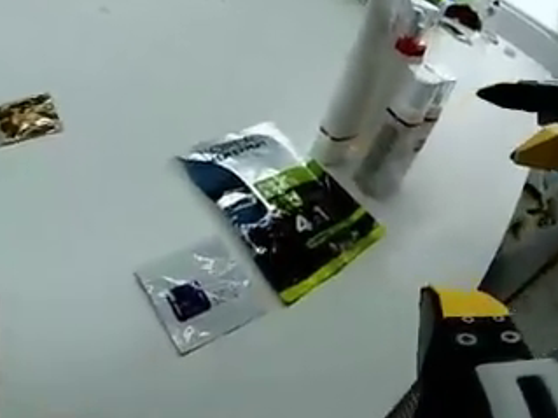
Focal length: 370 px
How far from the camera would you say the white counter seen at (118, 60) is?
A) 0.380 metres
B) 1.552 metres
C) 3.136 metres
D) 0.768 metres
A)

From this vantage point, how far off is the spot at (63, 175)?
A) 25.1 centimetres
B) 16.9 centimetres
A)

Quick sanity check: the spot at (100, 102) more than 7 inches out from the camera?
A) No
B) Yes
B)

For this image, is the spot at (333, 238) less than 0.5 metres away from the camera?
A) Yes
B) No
A)

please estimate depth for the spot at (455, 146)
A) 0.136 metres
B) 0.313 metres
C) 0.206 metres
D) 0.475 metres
D)

